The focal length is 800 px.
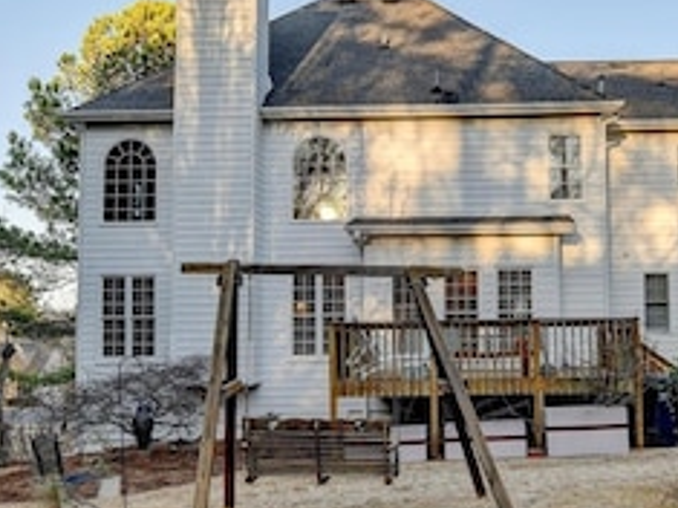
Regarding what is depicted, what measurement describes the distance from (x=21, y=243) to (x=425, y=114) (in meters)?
13.1

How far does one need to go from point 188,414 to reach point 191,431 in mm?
364

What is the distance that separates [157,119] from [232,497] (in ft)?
38.0

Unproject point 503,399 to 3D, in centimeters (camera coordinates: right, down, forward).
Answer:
(292, 255, 1363)

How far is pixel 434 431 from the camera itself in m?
12.6

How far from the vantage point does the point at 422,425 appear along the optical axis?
13.0 metres

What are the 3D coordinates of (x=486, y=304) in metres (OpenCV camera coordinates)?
(3.05, 1.03, 16.01)

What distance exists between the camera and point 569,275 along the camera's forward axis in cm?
1610

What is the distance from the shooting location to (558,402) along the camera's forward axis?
14221 millimetres

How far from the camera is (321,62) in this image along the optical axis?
61.7 feet

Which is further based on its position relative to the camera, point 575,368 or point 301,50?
point 301,50

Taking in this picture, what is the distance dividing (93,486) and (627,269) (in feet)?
40.0

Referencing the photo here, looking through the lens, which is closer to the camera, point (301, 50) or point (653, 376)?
point (653, 376)

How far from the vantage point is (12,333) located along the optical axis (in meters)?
26.1

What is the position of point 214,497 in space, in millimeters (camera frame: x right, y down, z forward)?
(-1343, 2833, 9582)

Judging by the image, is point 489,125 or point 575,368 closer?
point 575,368

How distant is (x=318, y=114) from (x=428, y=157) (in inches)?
95.2

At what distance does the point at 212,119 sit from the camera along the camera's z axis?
1742 cm

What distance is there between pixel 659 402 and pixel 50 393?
12586mm

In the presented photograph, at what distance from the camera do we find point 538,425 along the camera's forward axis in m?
12.4

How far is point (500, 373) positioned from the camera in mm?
12831
